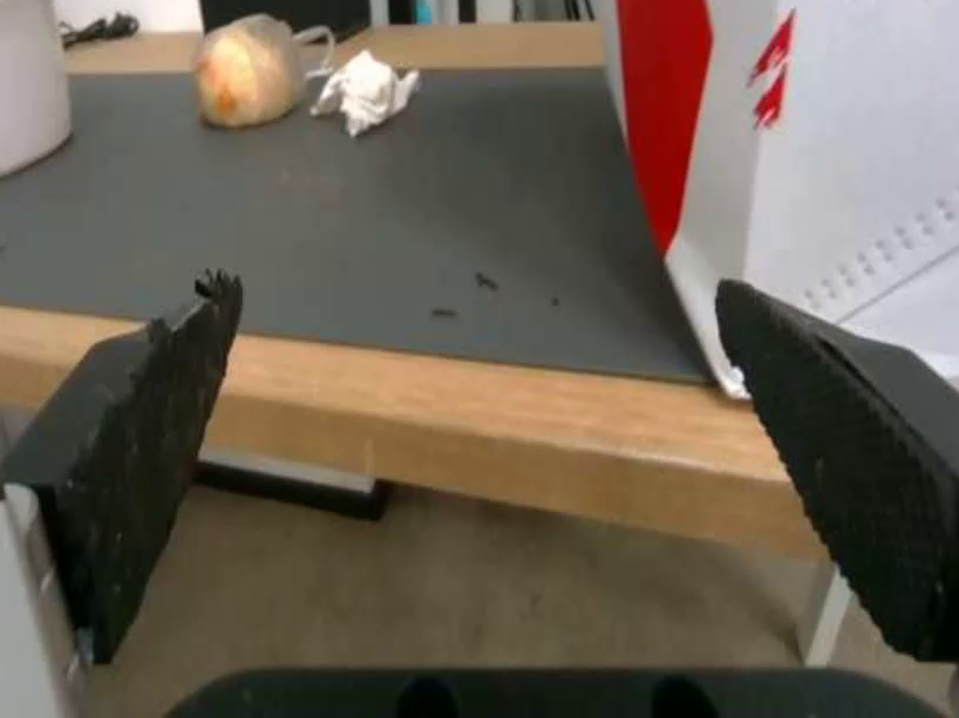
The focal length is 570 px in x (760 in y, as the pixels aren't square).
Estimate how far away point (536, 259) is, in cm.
27.7
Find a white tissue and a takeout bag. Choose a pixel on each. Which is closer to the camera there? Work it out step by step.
White tissue: pixel (364, 89), depth ≈ 42.4 cm
Takeout bag: pixel (797, 22), depth ≈ 15.5 cm
Compare the depths: 15.5 < 42.4
Answer: takeout bag
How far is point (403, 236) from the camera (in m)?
0.298
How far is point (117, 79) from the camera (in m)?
0.619
